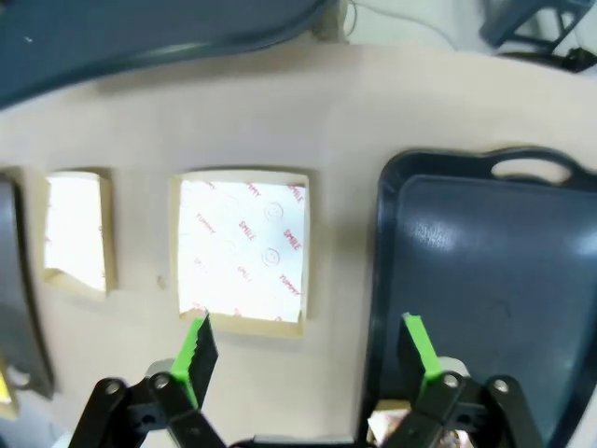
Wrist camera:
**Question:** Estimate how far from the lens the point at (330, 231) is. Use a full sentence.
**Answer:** The z-distance from the camera to the point at (330, 231) is 0.303 metres.

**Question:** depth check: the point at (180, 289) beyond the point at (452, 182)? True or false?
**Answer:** true

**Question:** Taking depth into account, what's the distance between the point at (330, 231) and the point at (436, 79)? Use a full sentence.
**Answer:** Measured point to point, the point at (330, 231) and the point at (436, 79) are 0.168 metres apart.

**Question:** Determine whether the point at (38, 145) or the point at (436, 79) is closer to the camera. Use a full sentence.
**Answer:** Of the point at (38, 145) and the point at (436, 79), nearest the camera position is the point at (436, 79).

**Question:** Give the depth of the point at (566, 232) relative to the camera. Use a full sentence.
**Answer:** The distance between the lens and the point at (566, 232) is 0.260 metres.

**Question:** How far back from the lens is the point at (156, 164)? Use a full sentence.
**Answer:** The image puts the point at (156, 164) at a depth of 0.323 metres.

